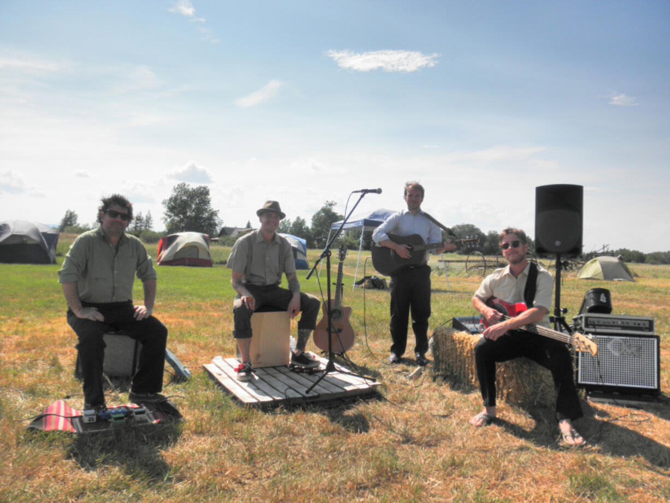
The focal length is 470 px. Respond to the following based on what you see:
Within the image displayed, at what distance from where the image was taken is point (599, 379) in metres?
4.16

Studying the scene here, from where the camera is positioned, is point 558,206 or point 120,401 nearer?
point 120,401

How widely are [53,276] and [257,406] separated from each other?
46.3 ft

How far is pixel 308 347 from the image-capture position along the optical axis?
6.15 metres

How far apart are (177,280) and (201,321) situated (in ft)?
26.4

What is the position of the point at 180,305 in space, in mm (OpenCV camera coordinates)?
(-3152, 1106, 9539)

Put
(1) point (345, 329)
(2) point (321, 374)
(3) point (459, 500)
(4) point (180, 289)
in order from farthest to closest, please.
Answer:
(4) point (180, 289) → (1) point (345, 329) → (2) point (321, 374) → (3) point (459, 500)

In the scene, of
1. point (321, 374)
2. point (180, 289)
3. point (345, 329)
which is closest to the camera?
point (321, 374)

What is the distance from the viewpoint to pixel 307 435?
3283mm

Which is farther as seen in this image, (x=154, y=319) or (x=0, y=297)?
(x=0, y=297)

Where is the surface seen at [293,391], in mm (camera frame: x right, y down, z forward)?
(-351, 1187, 3986)

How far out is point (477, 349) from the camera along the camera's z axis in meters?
3.79

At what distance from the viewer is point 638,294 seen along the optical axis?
1443 centimetres

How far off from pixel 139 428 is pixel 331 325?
2.37 meters

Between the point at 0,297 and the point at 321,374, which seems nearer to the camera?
the point at 321,374

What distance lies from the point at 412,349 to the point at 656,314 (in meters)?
6.83

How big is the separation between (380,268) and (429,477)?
2.97 m

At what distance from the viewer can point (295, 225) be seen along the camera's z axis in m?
69.9

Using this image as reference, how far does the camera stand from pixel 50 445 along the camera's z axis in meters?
2.91

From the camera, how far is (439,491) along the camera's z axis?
2.61 metres

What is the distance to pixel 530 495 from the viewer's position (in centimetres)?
257

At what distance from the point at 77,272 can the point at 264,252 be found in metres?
1.72

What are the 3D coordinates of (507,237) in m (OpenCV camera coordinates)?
(1.42, -0.11, 3.86)
